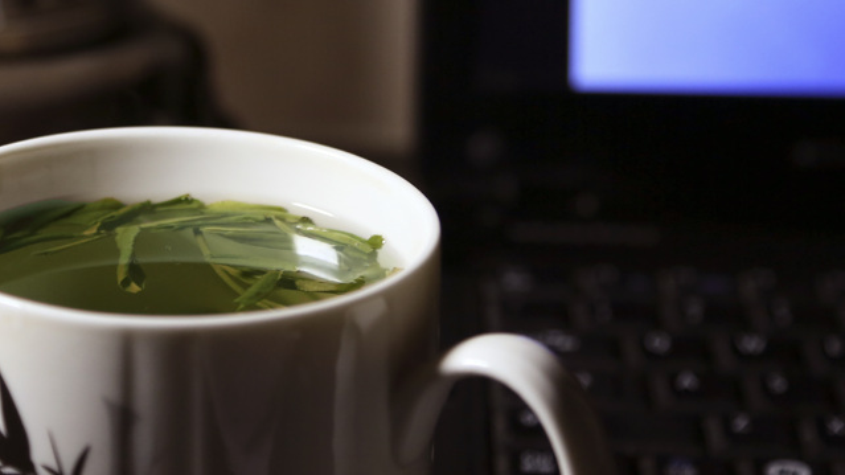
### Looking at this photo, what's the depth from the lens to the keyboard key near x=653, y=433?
32.9cm

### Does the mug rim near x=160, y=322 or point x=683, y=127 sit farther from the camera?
point x=683, y=127

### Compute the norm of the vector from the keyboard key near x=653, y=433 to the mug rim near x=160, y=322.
14.1cm

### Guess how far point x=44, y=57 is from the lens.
36.7cm

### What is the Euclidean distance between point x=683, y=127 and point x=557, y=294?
5.6cm

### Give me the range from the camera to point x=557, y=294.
38.0cm

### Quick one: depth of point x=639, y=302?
37.6cm

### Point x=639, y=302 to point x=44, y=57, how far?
13.9cm

